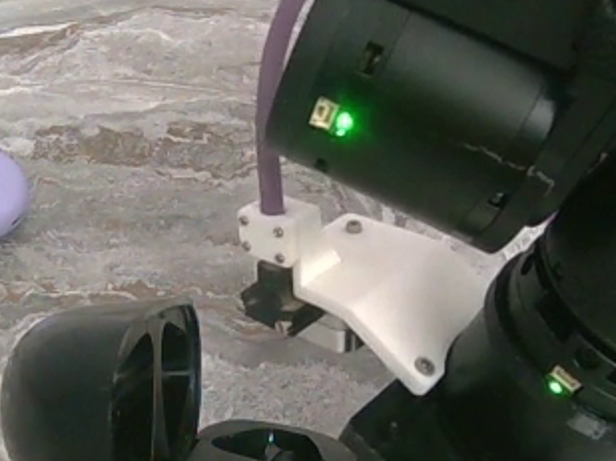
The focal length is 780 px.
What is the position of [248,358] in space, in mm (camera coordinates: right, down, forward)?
(-26, 55, 334)

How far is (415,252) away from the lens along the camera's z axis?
23.5 centimetres

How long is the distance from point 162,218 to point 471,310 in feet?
0.615

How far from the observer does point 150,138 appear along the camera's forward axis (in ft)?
1.328

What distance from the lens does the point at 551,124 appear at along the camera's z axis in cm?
15.2

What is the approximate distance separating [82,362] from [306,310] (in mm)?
173

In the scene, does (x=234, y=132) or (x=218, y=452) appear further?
(x=234, y=132)

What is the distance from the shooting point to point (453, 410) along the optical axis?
205mm

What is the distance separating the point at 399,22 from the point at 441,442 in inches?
4.33

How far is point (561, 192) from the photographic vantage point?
16.1 centimetres

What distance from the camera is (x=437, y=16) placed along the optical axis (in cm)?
15.1

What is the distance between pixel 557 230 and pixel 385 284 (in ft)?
0.190

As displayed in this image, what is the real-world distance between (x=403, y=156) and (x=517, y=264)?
2.12 inches

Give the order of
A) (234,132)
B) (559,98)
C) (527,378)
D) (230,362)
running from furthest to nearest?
(234,132) > (230,362) > (527,378) > (559,98)

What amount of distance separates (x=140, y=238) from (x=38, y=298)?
5.9 cm

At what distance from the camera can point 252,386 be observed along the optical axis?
32.5 cm

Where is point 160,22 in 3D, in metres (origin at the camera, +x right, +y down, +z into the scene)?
(-0.090, -0.125, 0.475)

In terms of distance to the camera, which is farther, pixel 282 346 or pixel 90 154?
pixel 90 154

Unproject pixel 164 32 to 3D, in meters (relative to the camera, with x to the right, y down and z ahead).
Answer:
(-0.086, -0.118, 0.471)

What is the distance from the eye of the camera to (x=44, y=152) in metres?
0.373

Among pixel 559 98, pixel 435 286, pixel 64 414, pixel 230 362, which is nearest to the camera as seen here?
pixel 64 414

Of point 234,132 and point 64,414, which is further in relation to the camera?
point 234,132

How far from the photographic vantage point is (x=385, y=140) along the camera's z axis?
0.523 ft
